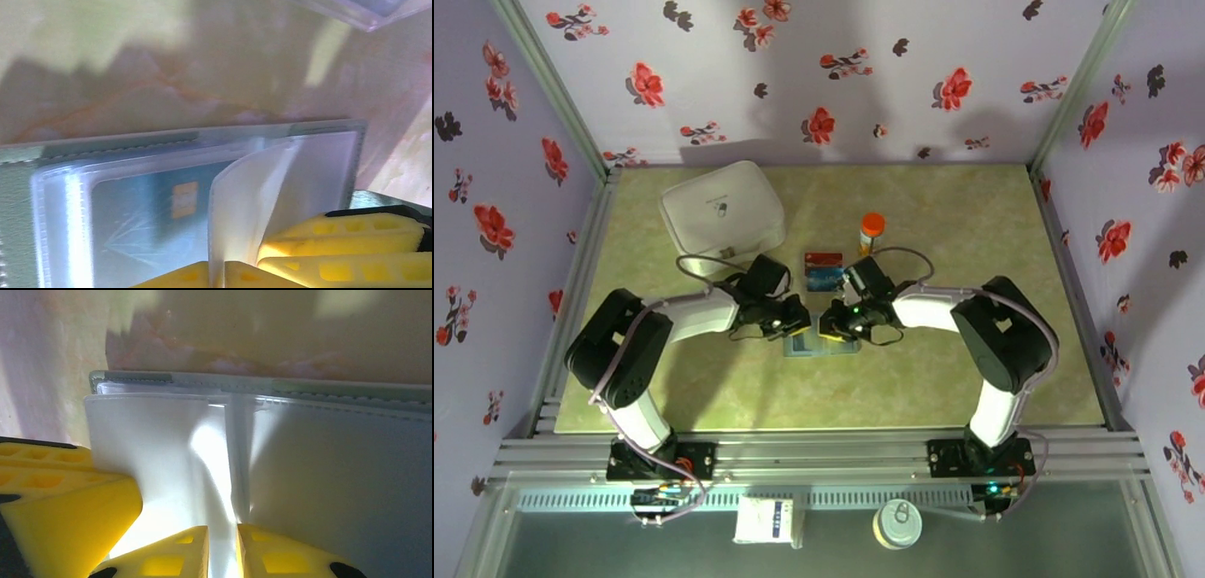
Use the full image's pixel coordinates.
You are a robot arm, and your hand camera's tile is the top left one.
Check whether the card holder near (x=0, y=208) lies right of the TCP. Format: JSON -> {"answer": false}
